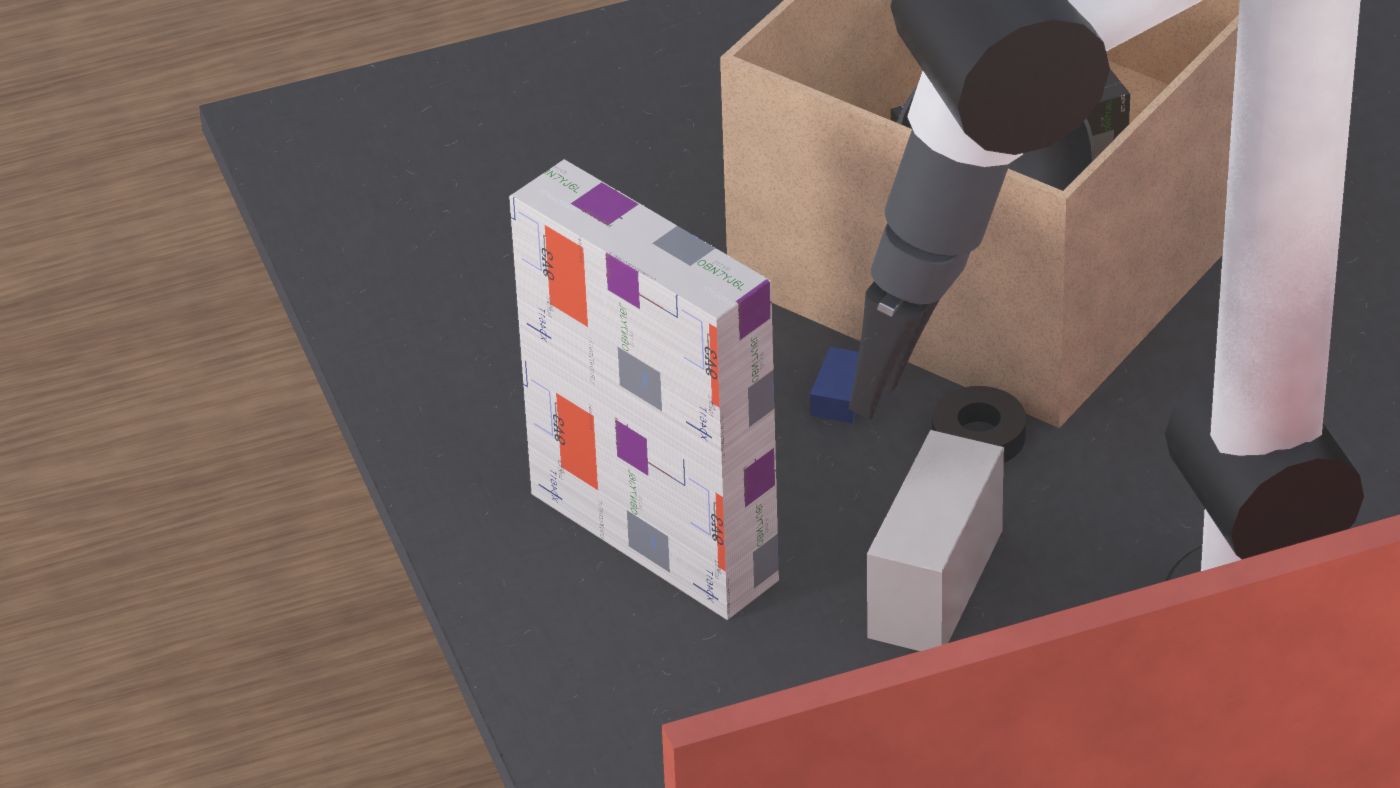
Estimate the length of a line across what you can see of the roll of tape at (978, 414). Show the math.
Real size ≈ 7.1 cm
Edge pixels: (941, 398), (1025, 436)
Apparent size = √((1025 - 941)² + (436 - 398)²) = 92 px
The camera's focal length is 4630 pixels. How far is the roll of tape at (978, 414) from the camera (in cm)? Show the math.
Depth = focal length × real size / apparent size = 4630 × 7.1 / 92 = 357.3 cm
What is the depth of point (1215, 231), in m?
3.540
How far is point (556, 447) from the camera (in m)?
3.333
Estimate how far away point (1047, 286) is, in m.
3.347
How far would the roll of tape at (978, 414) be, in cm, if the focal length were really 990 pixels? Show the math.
Depth = focal length × real size / apparent size = 990 × 7.1 / 92 = 76.4 cm
